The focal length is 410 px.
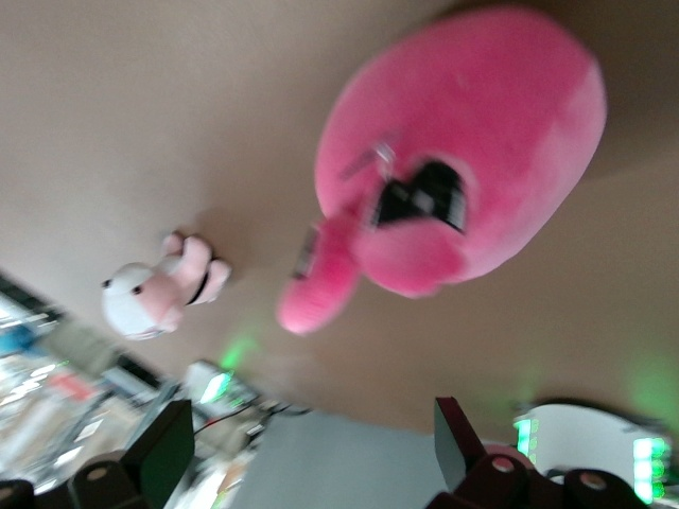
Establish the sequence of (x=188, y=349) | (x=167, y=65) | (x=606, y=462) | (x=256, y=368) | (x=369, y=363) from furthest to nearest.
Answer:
(x=188, y=349), (x=256, y=368), (x=369, y=363), (x=606, y=462), (x=167, y=65)

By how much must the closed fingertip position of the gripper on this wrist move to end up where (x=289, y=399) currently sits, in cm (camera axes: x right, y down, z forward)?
(-14.5, 36.3, 104.7)

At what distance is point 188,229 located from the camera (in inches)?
25.13

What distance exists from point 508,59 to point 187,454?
0.722 feet

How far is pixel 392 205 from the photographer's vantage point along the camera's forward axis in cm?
19.2

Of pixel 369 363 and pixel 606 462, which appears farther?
pixel 369 363

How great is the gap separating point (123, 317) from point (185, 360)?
86.9cm

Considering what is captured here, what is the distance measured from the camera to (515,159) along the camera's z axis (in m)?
0.19

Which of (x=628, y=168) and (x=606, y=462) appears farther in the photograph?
(x=606, y=462)

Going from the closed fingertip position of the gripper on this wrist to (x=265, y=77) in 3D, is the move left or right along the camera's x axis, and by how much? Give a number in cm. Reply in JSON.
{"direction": "left", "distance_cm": 5.6}

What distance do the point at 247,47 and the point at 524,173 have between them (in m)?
0.26

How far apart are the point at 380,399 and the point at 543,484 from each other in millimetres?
814

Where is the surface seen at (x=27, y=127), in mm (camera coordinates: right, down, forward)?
(-465, -190, 601)

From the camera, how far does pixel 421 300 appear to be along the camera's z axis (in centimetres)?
52.6

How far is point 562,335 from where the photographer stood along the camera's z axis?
461mm

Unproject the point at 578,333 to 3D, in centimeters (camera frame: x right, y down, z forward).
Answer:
(26.1, 8.5, 44.8)

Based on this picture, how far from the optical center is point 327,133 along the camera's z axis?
254 mm

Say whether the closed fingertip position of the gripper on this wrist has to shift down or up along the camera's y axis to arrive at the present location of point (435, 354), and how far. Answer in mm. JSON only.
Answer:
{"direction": "down", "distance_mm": 90}

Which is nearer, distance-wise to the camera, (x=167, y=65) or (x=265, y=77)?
(x=265, y=77)

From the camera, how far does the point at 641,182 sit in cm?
29.3

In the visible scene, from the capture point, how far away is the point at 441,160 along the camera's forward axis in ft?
0.63

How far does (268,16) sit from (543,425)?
599 millimetres

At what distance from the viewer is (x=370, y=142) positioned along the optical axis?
0.698ft

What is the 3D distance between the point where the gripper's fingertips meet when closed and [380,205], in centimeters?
9.4

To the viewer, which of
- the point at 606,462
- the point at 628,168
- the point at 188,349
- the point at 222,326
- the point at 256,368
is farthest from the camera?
the point at 188,349

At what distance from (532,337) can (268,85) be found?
40.4 centimetres

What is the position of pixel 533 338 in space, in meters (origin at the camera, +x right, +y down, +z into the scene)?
(0.229, 0.099, 0.490)
